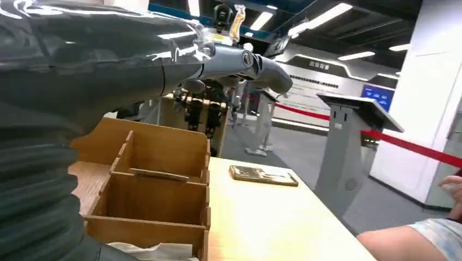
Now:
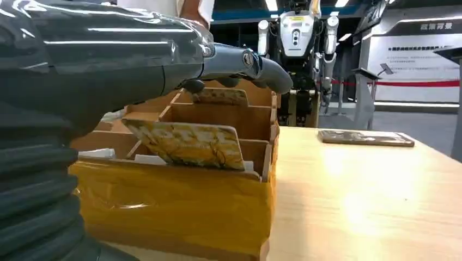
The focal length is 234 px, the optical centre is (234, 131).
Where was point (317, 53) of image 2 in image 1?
hidden
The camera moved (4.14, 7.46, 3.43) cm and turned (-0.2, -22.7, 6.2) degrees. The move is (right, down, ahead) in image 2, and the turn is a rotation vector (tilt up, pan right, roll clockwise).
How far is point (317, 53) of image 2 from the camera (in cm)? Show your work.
Match in image 1: hidden, so can't triangulate
Depth by eye ≈ 193.0 cm
